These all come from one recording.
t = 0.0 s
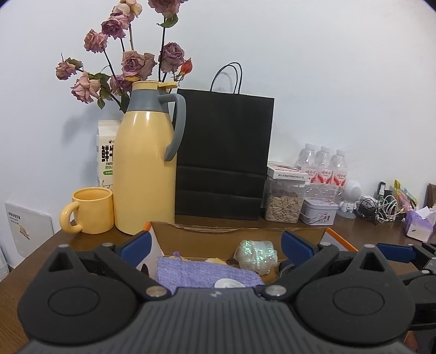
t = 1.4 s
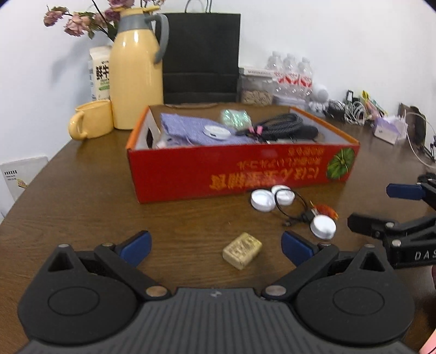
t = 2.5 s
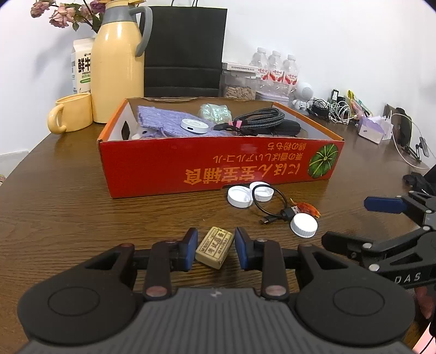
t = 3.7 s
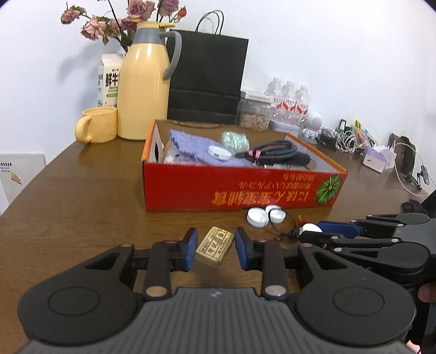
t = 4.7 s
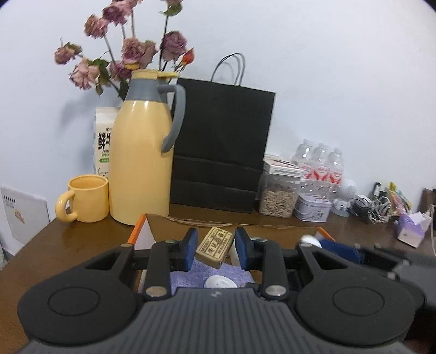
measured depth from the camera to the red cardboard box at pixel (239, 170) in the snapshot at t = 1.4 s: 23 centimetres
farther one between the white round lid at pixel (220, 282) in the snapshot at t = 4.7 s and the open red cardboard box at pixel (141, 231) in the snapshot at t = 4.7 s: the open red cardboard box
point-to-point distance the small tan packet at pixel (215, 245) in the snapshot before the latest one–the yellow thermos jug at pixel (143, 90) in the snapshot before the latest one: 43 centimetres
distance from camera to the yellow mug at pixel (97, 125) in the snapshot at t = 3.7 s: 42 centimetres
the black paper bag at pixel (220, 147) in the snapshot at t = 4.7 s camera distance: 51 centimetres
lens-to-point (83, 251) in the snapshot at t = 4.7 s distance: 28 centimetres
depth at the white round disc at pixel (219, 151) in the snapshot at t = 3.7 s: 34 centimetres
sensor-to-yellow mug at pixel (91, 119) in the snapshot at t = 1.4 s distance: 40 centimetres
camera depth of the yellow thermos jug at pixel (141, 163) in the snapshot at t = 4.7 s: 36 centimetres
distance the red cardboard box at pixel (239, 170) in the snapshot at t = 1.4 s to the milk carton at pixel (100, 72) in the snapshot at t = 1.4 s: 49 centimetres
